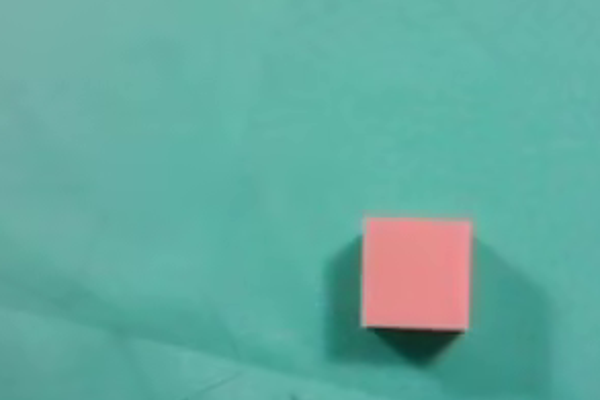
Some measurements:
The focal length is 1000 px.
(1) Teleop here, how wide is the cube at 418,269 so I can set the jaws? Report lengths in inches.
Solution: 1.4 inches
(2) From where this photo was taken, how far away is the cube at 418,269? Report lengths in inches.
Solution: 13.1 inches
